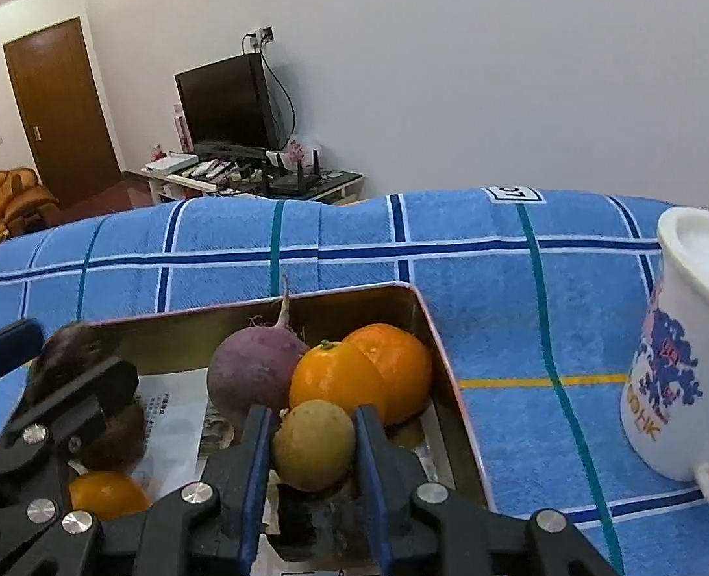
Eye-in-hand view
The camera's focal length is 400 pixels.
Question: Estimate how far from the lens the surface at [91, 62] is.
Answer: 309.0 cm

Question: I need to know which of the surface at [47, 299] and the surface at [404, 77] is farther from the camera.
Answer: the surface at [404, 77]

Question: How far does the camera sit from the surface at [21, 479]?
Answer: 6.3 cm

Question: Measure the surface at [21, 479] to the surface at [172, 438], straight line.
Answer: 11.6 cm

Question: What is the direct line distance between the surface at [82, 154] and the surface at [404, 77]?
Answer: 386.2 cm

